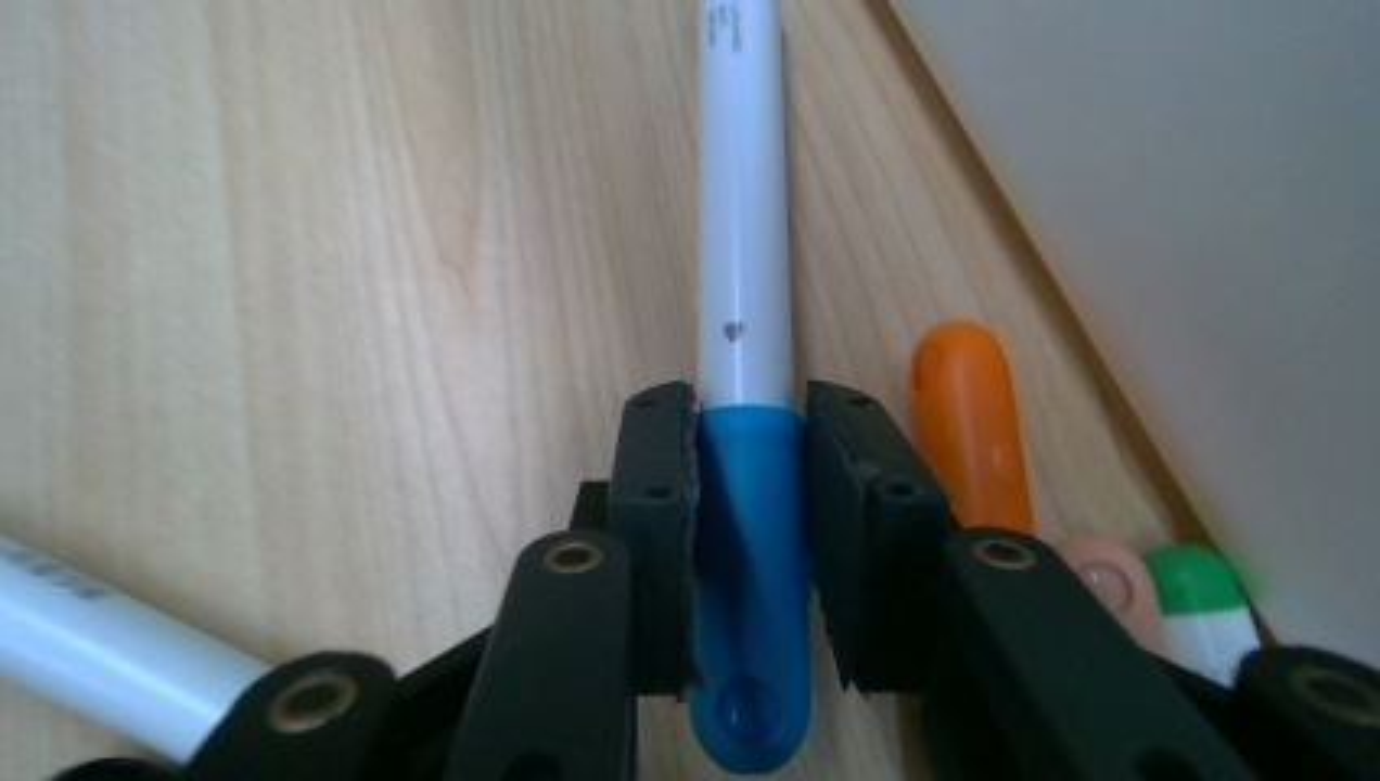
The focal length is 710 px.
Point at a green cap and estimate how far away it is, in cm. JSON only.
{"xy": [1189, 574], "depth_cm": 10.8}
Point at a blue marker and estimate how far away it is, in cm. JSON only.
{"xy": [750, 698], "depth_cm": 8.6}
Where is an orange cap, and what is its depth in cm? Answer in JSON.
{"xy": [965, 427], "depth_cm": 10.9}
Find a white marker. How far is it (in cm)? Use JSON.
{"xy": [99, 652], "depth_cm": 9.7}
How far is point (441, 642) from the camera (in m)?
0.111
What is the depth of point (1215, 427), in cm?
10.1
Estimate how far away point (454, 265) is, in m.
0.126
